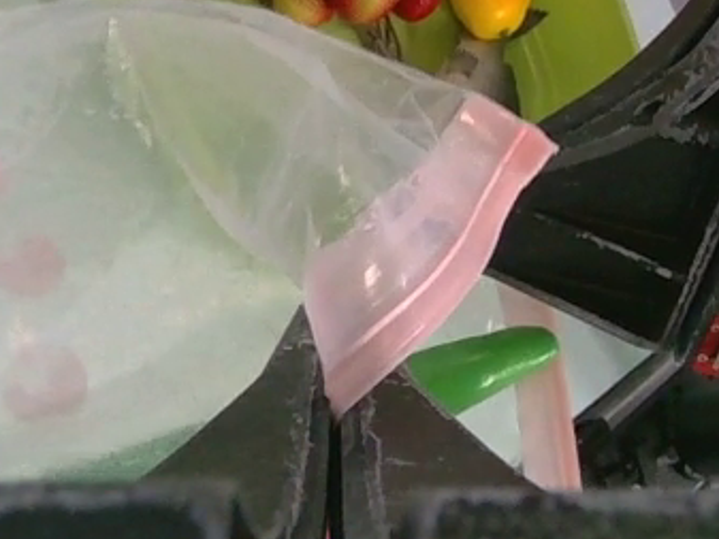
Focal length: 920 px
Q1. camera to point column 715, row 35 distance pls
Use centimeters.
A1. 21.6 cm

Q2. camera to point column 688, row 243 distance pls
Use centimeters.
A2. 23.8 cm

Q3. camera to point column 353, row 3 distance pls
Use centimeters.
A3. 49.5 cm

Q4. camera to point column 702, row 388 distance pls
Use centimeters.
A4. 64.5 cm

Q5. camera to point column 613, row 90 distance pls
Use centimeters.
A5. 24.2 cm

